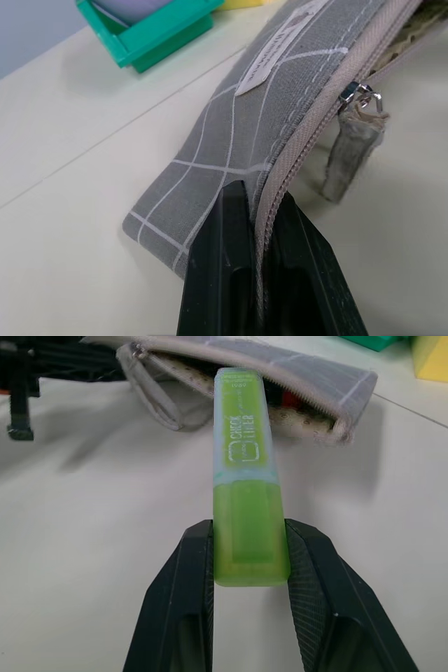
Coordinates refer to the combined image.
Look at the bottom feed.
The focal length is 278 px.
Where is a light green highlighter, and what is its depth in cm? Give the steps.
Pixel: (247, 468)
Opposite edges: (213, 477), (277, 476)
Apparent size = sqrt((277 - 213)^2 + (477 - 476)^2) = 64 px
Actual size: about 2.4 cm
Distance = focal length * actual size / apparent size = 278 * 2.4 / 64 = 10.4 cm
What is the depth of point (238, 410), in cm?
12.4
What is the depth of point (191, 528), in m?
0.09
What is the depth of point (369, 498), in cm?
19.1
